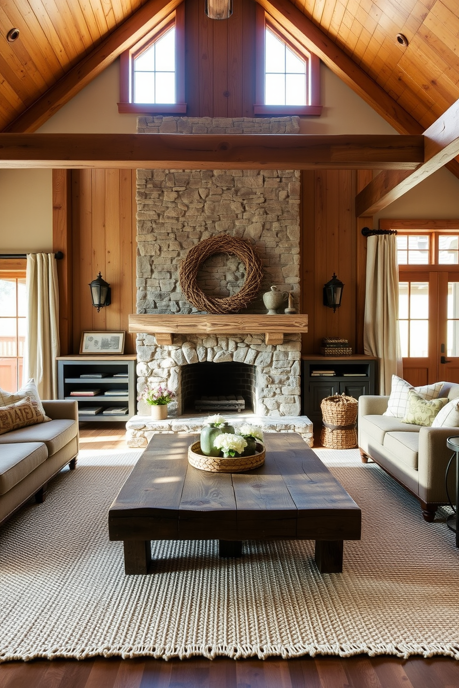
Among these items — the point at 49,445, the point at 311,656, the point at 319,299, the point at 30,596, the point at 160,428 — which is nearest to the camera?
the point at 311,656

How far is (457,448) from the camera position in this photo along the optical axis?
2486 mm

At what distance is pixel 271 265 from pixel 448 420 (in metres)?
2.67

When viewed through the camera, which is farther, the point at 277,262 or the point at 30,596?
the point at 277,262

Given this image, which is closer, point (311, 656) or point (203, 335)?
point (311, 656)

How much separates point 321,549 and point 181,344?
10.2ft

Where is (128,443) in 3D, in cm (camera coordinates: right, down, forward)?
(-104, 103, 467)

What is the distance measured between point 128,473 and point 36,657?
7.02 feet

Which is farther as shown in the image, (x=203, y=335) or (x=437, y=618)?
(x=203, y=335)

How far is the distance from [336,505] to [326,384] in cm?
299

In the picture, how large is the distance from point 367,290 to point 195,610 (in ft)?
14.5

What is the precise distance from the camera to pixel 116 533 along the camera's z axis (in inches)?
82.4

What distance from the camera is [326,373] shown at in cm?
506

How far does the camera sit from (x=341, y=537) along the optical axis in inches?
82.6

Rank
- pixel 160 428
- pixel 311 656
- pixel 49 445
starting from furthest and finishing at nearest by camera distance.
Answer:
pixel 160 428
pixel 49 445
pixel 311 656

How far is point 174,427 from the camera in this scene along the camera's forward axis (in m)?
4.73

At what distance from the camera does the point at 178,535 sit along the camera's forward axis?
209 cm

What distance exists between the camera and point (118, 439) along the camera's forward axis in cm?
496

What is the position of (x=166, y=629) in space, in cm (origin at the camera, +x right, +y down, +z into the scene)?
(-26, 116, 185)

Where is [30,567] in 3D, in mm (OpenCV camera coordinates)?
(-1045, 1174, 2373)

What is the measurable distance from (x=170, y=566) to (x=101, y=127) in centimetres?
507

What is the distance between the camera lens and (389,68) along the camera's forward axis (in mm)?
4746

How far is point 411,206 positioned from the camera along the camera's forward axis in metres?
5.70
